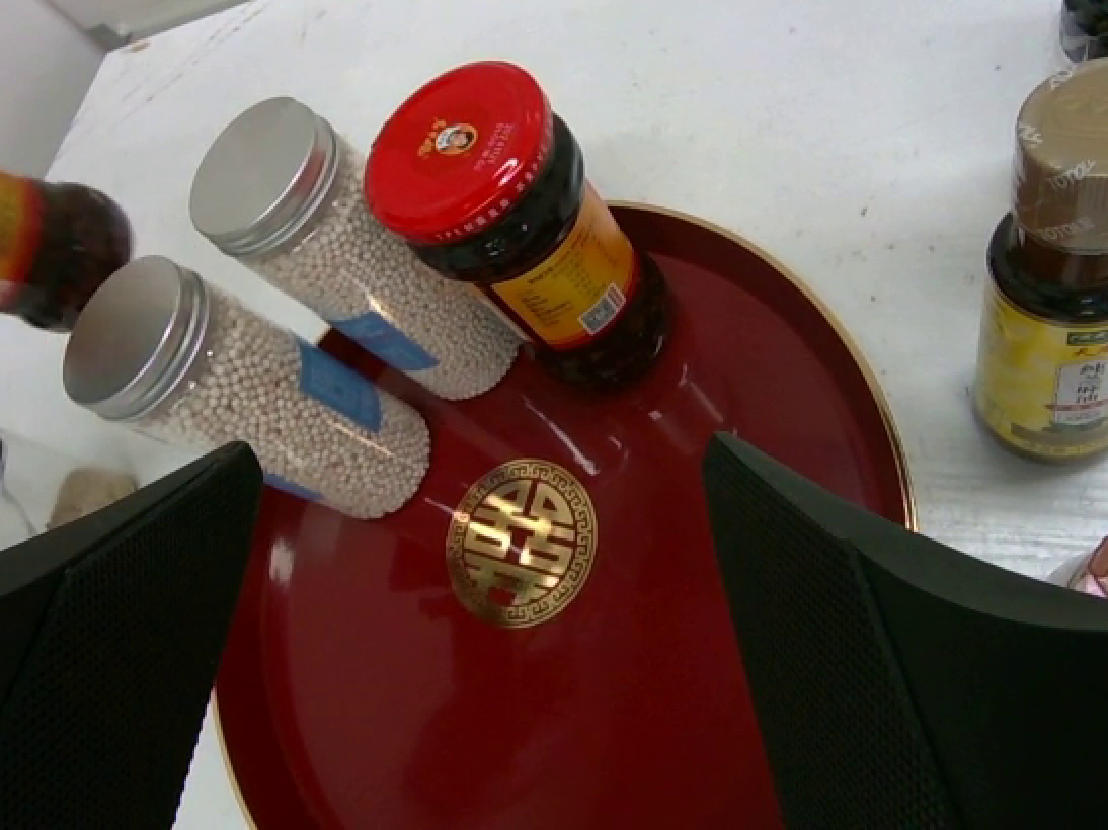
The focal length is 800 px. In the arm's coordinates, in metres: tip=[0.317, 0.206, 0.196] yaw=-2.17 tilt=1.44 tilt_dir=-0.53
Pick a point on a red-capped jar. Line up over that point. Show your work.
Red-capped jar: at (477, 181)
Spot straight below the gripper: (734, 627)
Gap right in the image ~ -0.021 m
Gap up in the image ~ 0.105 m
Image right, in the arm's axes = (cos(yaw), sin(yaw)) = (cos(-2.17), sin(-2.17)) = (-0.564, -0.826)
Image up, in the arm's axes = (-sin(yaw), cos(yaw)) = (0.826, -0.564)
Move = gap right * image right + gap up * image up = -0.021 * (-0.564, -0.826) + 0.105 * (0.826, -0.564) = (0.099, -0.042) m
Goal = tip + move = (0.317, 0.206) + (0.099, -0.042) = (0.416, 0.164) m
Distance to move = sqrt(0.099**2 + (-0.042)**2) = 0.108 m
Lined up already (within 0.02 m)? 0.108 >= 0.02, so no
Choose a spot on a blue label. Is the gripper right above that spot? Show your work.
Blue label: at (369, 328)
Spot straight below the gripper: (734, 627)
Gap right in the image ~ -0.103 m
Gap up in the image ~ 0.110 m
Image right, in the arm's axes = (cos(yaw), sin(yaw)) = (cos(-2.17), sin(-2.17)) = (-0.564, -0.826)
Image up, in the arm's axes = (-sin(yaw), cos(yaw)) = (0.826, -0.564)
Move = gap right * image right + gap up * image up = -0.103 * (-0.564, -0.826) + 0.110 * (0.826, -0.564) = (0.149, 0.023) m
Goal = tip + move = (0.317, 0.206) + (0.149, 0.023) = (0.466, 0.229) m
Distance to move = sqrt(0.149**2 + 0.023**2) = 0.151 m
Lined up (within 0.02 m)? 0.151 >= 0.02, so no
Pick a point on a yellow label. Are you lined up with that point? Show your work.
Yellow label: at (572, 294)
Spot straight below the gripper: (734, 627)
Gap right in the image ~ -0.020 m
Gap up in the image ~ 0.102 m
Image right, in the arm's axes = (cos(yaw), sin(yaw)) = (cos(-2.17), sin(-2.17)) = (-0.564, -0.826)
Image up, in the arm's axes = (-sin(yaw), cos(yaw)) = (0.826, -0.564)
Move = gap right * image right + gap up * image up = -0.020 * (-0.564, -0.826) + 0.102 * (0.826, -0.564) = (0.096, -0.041) m
Goal = tip + move = (0.317, 0.206) + (0.096, -0.041) = (0.413, 0.165) m
Distance to move = sqrt(0.096**2 + (-0.041)**2) = 0.104 m
Lined up (within 0.02 m)? 0.104 >= 0.02, so no
